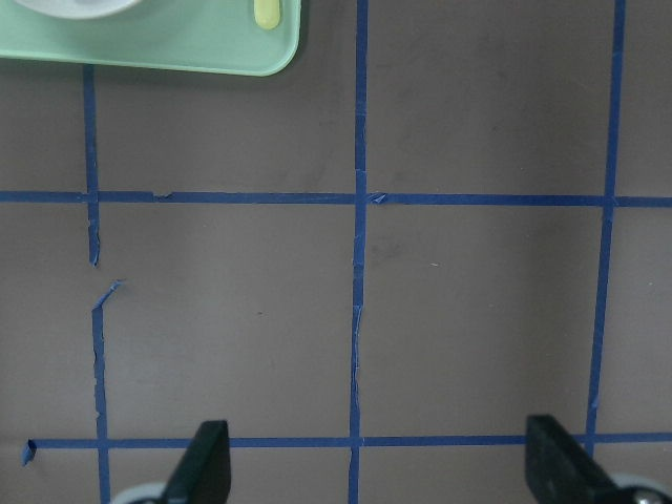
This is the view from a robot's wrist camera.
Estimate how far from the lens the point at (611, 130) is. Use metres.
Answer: 0.46 metres.
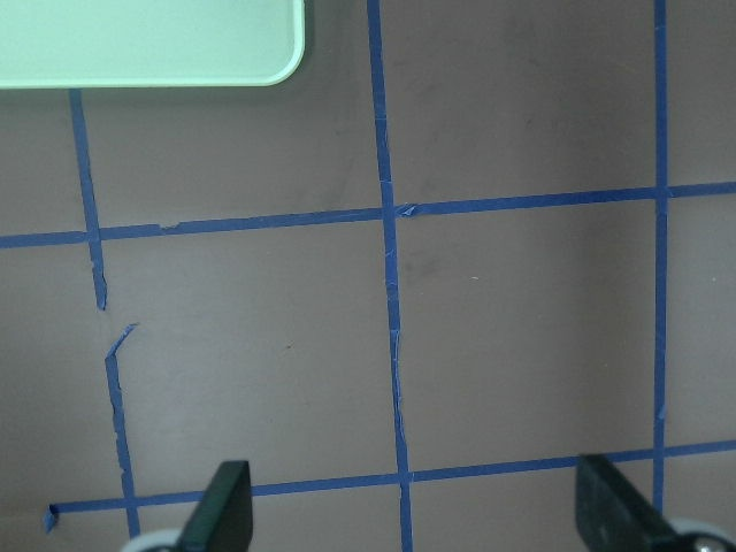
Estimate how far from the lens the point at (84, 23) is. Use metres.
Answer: 0.42 metres.
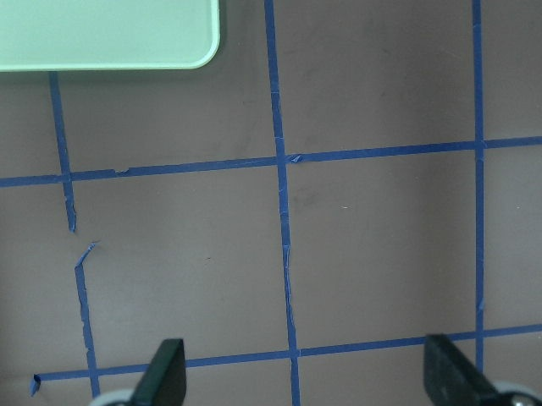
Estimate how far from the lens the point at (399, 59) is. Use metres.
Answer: 0.45 metres.
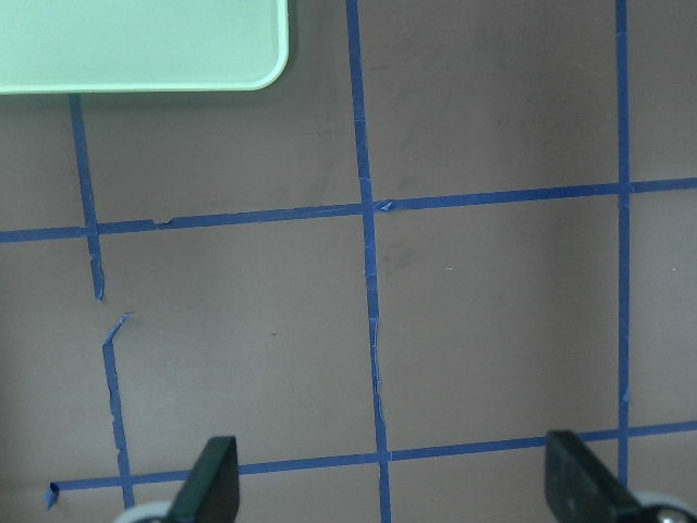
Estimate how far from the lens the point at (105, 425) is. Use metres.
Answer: 0.47 metres.
